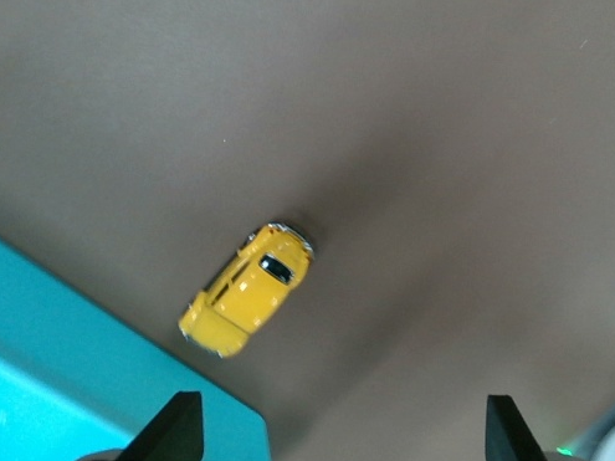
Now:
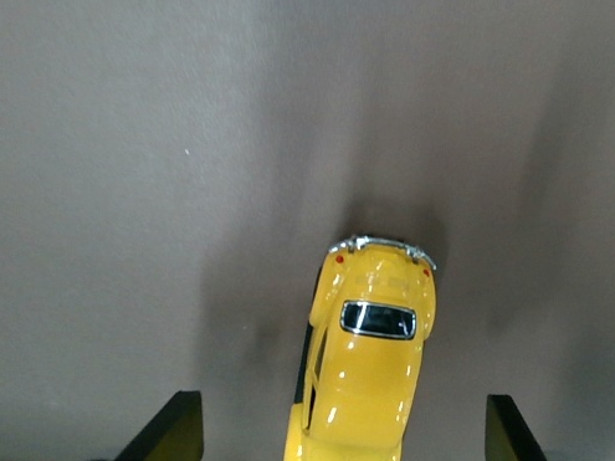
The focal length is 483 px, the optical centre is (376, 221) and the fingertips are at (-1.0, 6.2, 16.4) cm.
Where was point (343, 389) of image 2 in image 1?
[238, 295]
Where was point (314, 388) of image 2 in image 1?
[228, 285]
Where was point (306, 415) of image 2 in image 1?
[212, 298]
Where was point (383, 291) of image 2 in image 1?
[284, 256]
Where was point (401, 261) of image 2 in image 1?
[299, 247]
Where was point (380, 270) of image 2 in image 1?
[288, 246]
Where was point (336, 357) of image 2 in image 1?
[247, 276]
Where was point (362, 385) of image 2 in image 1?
[248, 297]
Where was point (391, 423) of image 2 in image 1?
[252, 322]
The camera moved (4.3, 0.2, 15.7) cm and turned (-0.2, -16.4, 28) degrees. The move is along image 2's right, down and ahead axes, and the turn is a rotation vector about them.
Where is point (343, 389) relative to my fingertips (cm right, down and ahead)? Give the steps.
Match in image 1: (238, 295)
Lens distortion: small
Without the rotation = (238, 295) rotated by (0.2, 16.4, -28) degrees = (423, 313)
Parallax in x = 423 - 343 = 80 px
Pixels from centre = 423 - 376 = 47 px
Depth = (focal length * move right - pixels from centre * move ahead) / parallax = (483 * 4.3 - 47 * 15.7) / 80 = (2076.9 - 737.9) / 80 = 1339 / 80 = 16.7 cm
Right of the camera = (x - centre x) * depth / focal length = (343 - 376) * 16.7 / 483 = -1.1 cm
Down from the camera = (y - centre y) * depth / focal length = (389 - 221) * 16.7 / 483 = 5.8 cm
From the fingertips = (right, down, depth) - fingertips = (-1.1, 5.8, 16.7) - (-1.0, 6.2, 16.4) = (-0.1, -0.4, 0.3) cm
Between the fingers? yes
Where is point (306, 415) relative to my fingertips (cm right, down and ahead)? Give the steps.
Match in image 1: (212, 298)
Lens distortion: small
Without the rotation = (212, 298) rotated by (0.2, 16.4, -28) degrees = (403, 326)
Parallax in x = 403 - 306 = 97 px
Pixels from centre = 403 - 376 = 27 px
Depth = (focal length * move right - pixels from centre * move ahead) / parallax = (483 * 4.3 - 27 * 15.7) / 97 = (2076.9 - 423.9) / 97 = 1653 / 97 = 17.0 cm
Right of the camera = (x - centre x) * depth / focal length = (306 - 376) * 17.0 / 483 = -2.5 cm
Down from the camera = (y - centre y) * depth / focal length = (415 - 221) * 17.0 / 483 = 6.8 cm
From the fingertips = (right, down, depth) - fingertips = (-2.5, 6.8, 17.0) - (-1.0, 6.2, 16.4) = (-1.5, 0.6, 0.6) cm
Between the fingers? maybe
